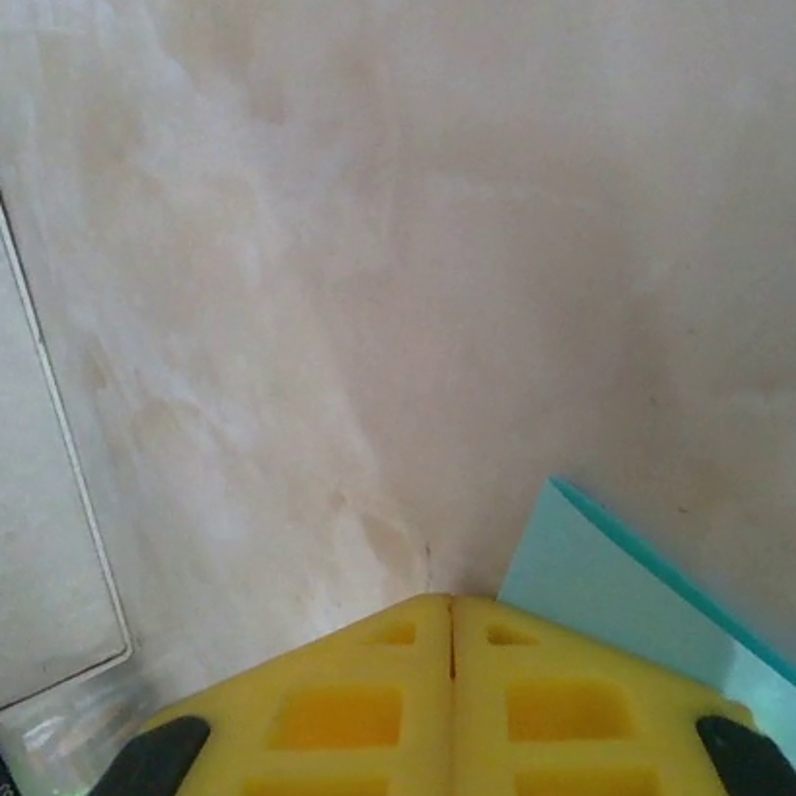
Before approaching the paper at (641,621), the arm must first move 0.018 m right and 0.017 m up.
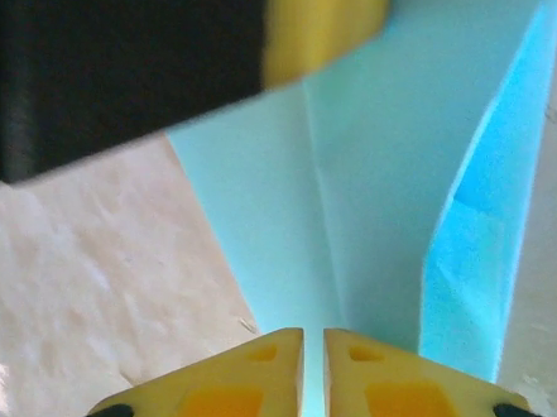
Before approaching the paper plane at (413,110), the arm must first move 0.019 m right and 0.040 m up.
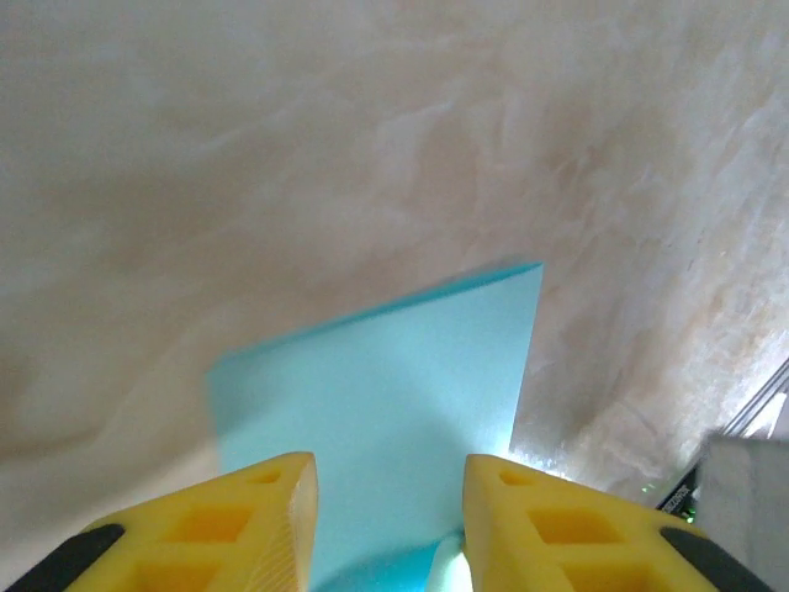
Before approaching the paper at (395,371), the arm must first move 0.001 m right and 0.000 m up.
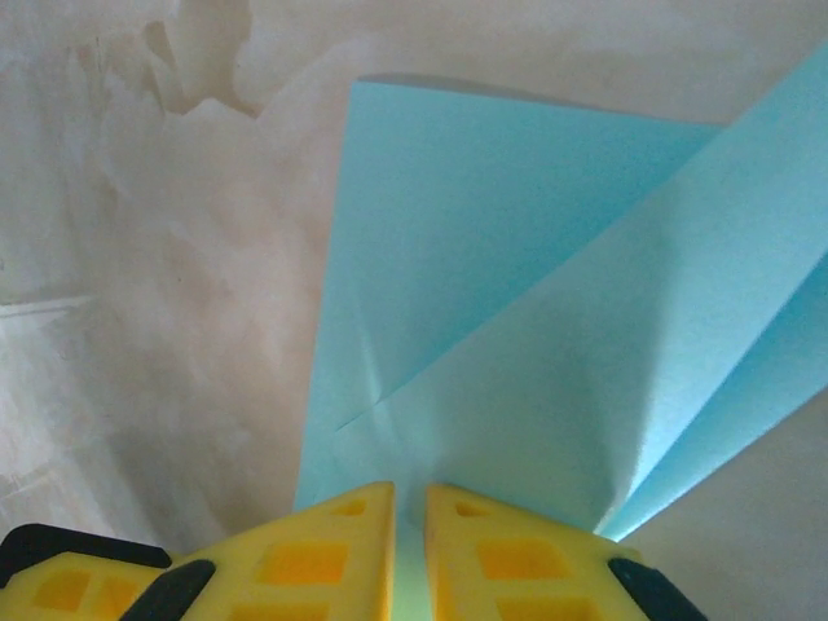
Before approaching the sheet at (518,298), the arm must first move 0.015 m right and 0.042 m up.
